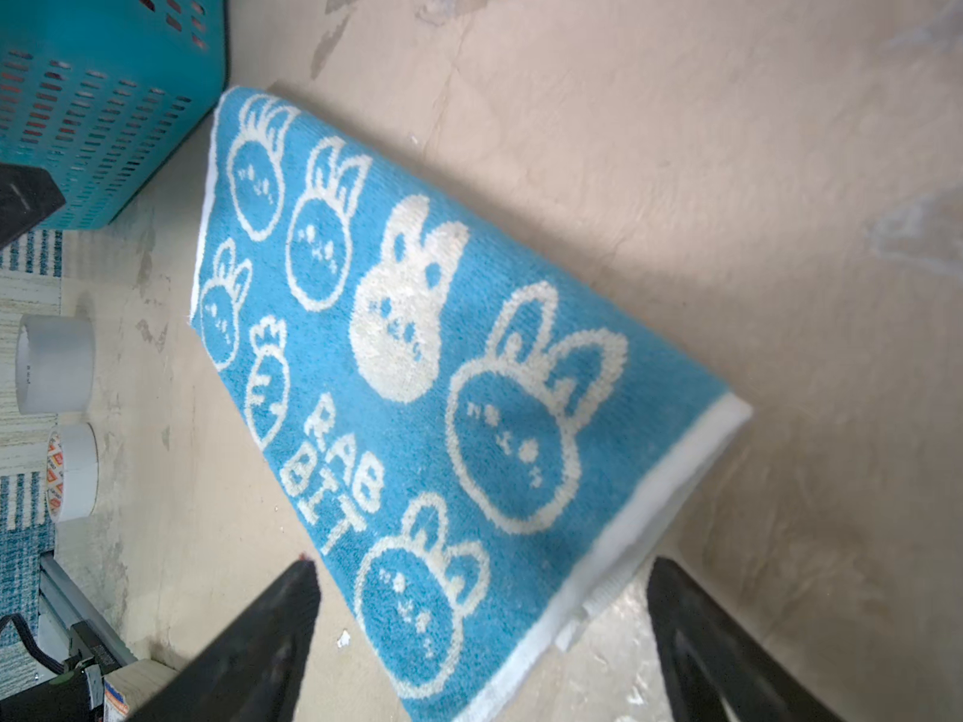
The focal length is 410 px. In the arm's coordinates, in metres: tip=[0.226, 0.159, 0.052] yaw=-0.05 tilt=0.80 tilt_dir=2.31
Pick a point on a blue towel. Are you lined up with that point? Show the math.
Blue towel: at (487, 434)
Spot straight below the gripper: (525, 555)
Gap right in the picture ≈ -0.011 m
Gap up in the picture ≈ 0.031 m
Picture right, in the arm's axes = (cos(yaw), sin(yaw)) = (cos(-0.05), sin(-0.05)) = (0.999, -0.050)
Picture up, in the arm's axes = (-sin(yaw), cos(yaw)) = (0.050, 0.999)
Move = gap right × picture right + gap up × picture up = -0.011 × (0.999, -0.050) + 0.031 × (0.050, 0.999) = (-0.009, 0.032) m
Target = tip + move = (0.226, 0.159) + (-0.009, 0.032) = (0.217, 0.191) m
Distance to move = √((-0.009)² + 0.032²) = 0.033 m
Lined up (within 0.02 m)? 0.033 ≥ 0.02, so no
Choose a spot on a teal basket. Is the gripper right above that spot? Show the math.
Teal basket: at (74, 88)
Spot straight below the gripper: (525, 555)
Gap right in the picture ≈ -0.249 m
Gap up in the picture ≈ 0.197 m
Picture right, in the arm's axes = (cos(yaw), sin(yaw)) = (cos(-0.05), sin(-0.05)) = (0.999, -0.050)
Picture up, in the arm's axes = (-sin(yaw), cos(yaw)) = (0.050, 0.999)
Move = gap right × picture right + gap up × picture up = -0.249 × (0.999, -0.050) + 0.197 × (0.050, 0.999) = (-0.239, 0.209) m
Target = tip + move = (0.226, 0.159) + (-0.239, 0.209) = (-0.013, 0.368) m
Distance to move = √((-0.239)² + 0.209²) = 0.317 m
Lined up (within 0.02 m)? 0.317 ≥ 0.02, so no
